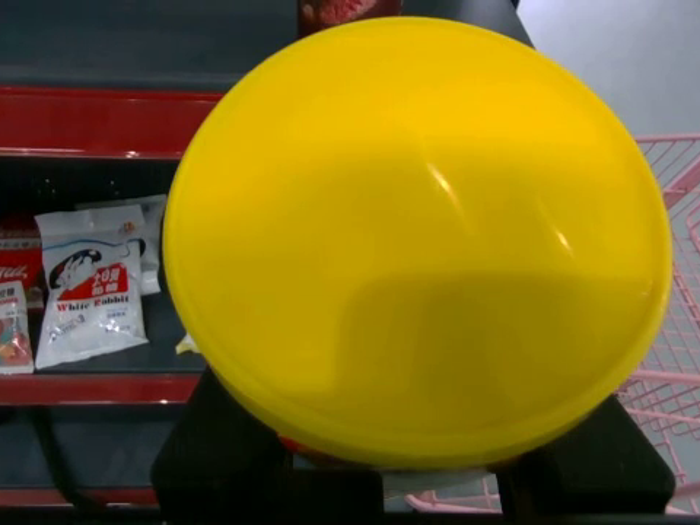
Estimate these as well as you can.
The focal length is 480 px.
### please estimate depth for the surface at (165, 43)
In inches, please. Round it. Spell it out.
Twelve inches

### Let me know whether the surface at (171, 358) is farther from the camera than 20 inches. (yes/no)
Yes

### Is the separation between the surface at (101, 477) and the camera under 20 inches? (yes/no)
No

